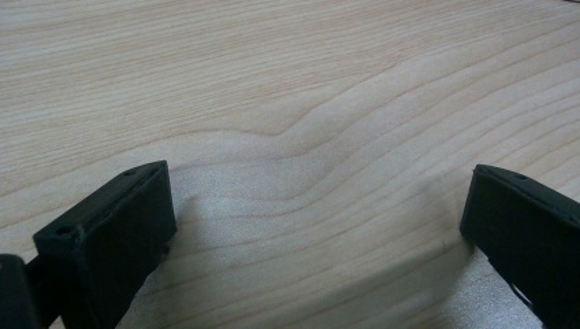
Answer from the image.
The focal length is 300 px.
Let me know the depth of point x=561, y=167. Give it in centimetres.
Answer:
10.7 centimetres.
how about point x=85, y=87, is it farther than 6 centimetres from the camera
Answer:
Yep.
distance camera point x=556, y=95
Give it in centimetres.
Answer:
12.0 centimetres.
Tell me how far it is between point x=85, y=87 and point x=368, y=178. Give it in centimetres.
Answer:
11.9 centimetres.
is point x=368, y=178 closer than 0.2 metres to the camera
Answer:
Yep.
